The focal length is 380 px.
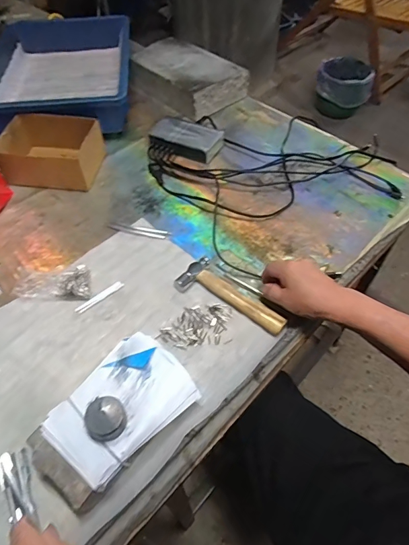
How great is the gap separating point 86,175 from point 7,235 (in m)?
0.157

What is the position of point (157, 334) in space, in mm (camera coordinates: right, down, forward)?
(-61, 80, 497)

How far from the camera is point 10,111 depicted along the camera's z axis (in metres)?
0.655

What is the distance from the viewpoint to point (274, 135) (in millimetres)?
753

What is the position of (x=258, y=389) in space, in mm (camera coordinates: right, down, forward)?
(65, 142, 464)

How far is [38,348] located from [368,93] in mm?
1603

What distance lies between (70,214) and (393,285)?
3.153 feet

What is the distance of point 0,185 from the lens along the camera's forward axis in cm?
62.2

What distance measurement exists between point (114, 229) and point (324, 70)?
131.5cm

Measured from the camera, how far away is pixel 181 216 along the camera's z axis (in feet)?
2.029

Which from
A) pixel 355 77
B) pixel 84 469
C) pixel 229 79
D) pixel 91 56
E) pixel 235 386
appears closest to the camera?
pixel 84 469

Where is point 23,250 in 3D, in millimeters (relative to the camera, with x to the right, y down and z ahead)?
(-273, -33, 578)

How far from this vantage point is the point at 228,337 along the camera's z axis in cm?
49.6

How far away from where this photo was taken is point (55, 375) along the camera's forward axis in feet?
1.525

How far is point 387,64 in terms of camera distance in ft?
5.781

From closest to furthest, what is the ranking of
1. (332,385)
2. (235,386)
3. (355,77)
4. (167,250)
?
(235,386), (167,250), (332,385), (355,77)

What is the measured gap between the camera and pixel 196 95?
742 millimetres

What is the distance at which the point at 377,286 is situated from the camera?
116.3cm

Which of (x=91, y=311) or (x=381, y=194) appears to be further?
(x=381, y=194)

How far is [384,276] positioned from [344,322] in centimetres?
84.5

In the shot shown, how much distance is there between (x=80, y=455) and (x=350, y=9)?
6.016ft

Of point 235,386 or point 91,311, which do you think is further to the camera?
point 91,311

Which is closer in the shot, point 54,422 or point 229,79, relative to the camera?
point 54,422
